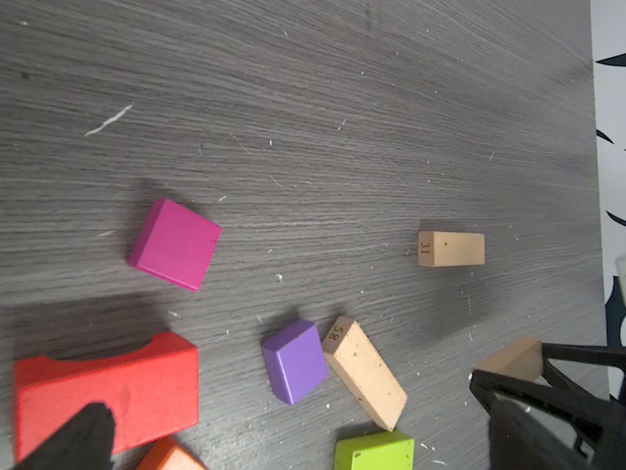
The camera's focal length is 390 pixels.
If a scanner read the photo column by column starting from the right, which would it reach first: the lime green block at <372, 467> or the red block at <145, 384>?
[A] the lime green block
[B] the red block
A
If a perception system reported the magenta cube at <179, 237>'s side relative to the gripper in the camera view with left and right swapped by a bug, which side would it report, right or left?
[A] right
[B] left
A
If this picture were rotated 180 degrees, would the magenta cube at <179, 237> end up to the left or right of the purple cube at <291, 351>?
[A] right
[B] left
A
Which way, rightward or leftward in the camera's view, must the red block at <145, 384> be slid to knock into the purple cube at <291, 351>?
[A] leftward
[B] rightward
B
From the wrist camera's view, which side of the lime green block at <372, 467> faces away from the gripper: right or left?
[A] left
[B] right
B
